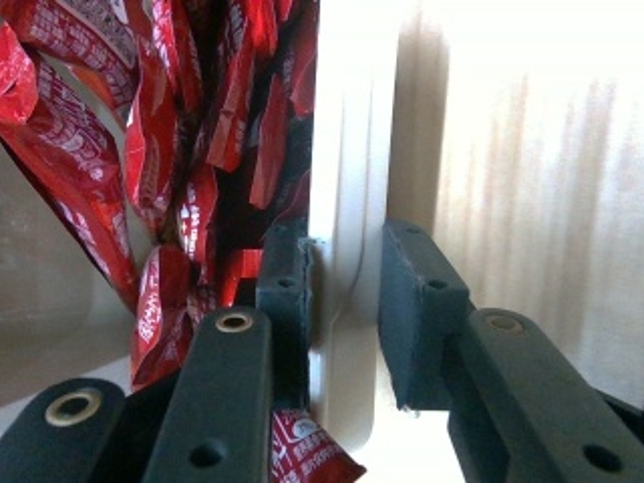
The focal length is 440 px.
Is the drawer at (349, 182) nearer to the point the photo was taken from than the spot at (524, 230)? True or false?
true

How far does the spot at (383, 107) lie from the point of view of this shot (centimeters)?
approximately 9.5cm

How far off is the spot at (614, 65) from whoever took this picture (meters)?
approximately 0.106m

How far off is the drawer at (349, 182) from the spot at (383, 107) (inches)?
approximately 0.7in

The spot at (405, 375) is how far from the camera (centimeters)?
approximately 8.2cm

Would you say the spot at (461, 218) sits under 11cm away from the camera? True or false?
false

